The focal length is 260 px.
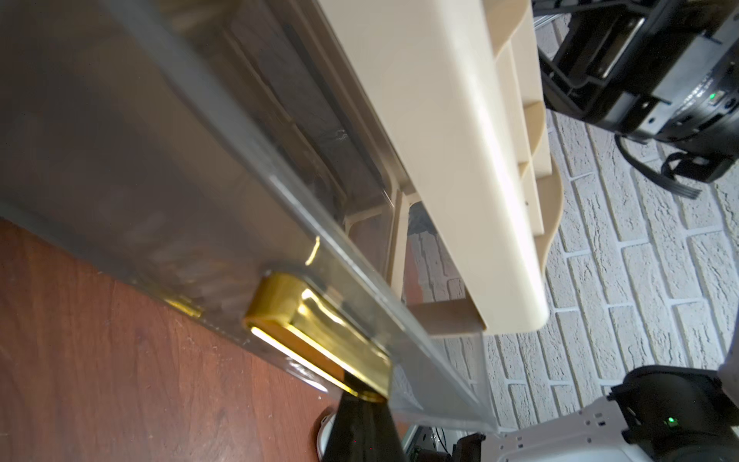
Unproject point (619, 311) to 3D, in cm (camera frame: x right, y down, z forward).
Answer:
(53.3, 14.5, 53.7)

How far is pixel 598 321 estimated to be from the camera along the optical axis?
554 millimetres

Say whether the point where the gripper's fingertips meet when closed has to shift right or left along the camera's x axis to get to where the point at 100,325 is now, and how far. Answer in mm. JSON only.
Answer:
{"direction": "left", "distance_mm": 181}

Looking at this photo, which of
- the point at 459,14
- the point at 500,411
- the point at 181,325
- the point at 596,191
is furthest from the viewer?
the point at 500,411

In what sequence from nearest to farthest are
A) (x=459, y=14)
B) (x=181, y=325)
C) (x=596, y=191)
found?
(x=459, y=14) < (x=181, y=325) < (x=596, y=191)

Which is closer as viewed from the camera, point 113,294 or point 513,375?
point 113,294

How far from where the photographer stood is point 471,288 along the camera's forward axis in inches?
4.60

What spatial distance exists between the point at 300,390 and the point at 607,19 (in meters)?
0.404

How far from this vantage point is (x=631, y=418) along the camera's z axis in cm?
27.4

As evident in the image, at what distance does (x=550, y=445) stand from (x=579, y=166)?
51.4 cm

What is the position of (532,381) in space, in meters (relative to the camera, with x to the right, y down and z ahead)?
(0.404, 0.324, 0.618)

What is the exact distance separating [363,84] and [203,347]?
250 millimetres

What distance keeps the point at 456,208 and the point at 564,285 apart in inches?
25.95

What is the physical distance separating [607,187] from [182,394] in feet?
2.520

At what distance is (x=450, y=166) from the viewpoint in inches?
3.01

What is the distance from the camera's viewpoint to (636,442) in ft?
0.878

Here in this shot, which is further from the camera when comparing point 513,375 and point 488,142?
point 513,375

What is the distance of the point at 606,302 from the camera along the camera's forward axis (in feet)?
1.795

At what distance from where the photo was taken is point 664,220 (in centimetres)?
50.2

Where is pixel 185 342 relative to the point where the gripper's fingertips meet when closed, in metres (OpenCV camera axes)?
(-0.150, 0.032, 0.121)

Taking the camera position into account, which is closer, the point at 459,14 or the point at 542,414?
the point at 459,14

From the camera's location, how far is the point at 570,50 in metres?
0.189

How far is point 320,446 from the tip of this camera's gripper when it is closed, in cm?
27.5

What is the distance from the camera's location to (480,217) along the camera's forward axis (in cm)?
8.8

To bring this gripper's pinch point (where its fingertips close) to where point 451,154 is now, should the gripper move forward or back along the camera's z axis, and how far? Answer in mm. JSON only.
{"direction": "back", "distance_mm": 21}

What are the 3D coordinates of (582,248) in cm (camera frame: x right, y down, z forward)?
(47.7, 2.4, 56.5)

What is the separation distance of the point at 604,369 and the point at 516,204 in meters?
0.717
